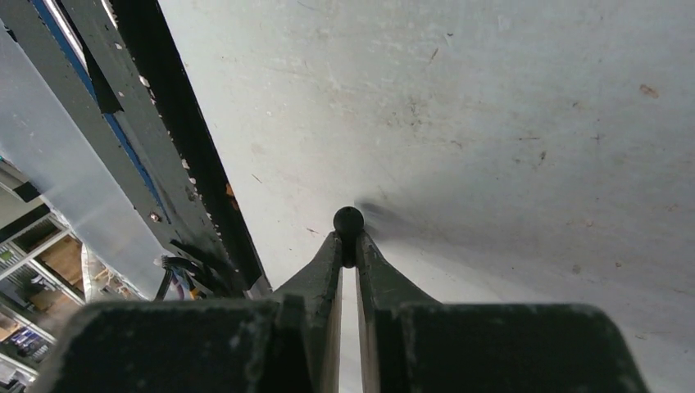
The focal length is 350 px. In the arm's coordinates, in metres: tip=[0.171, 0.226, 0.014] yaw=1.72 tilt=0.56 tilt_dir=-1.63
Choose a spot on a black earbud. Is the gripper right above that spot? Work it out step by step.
Black earbud: pixel (347, 219)
Going straight down, the gripper lands at: (362, 221)
Error right in the image ≈ -0.002 m
Error up in the image ≈ 0.007 m
Image right, in the arm's axes = (cos(yaw), sin(yaw)) = (cos(1.72), sin(1.72)) = (-0.149, 0.989)
Image up, in the arm's axes = (-sin(yaw), cos(yaw)) = (-0.989, -0.149)
Move = error right · image right + error up · image up = -0.002 · (-0.149, 0.989) + 0.007 · (-0.989, -0.149) = (-0.007, -0.003) m
Target = tip + move = (0.171, 0.226) + (-0.007, -0.003) = (0.164, 0.223) m
Distance to move = √((-0.007)² + (-0.003)²) = 0.008 m
Lined up (within 0.02 m)? 0.008 < 0.02, so yes
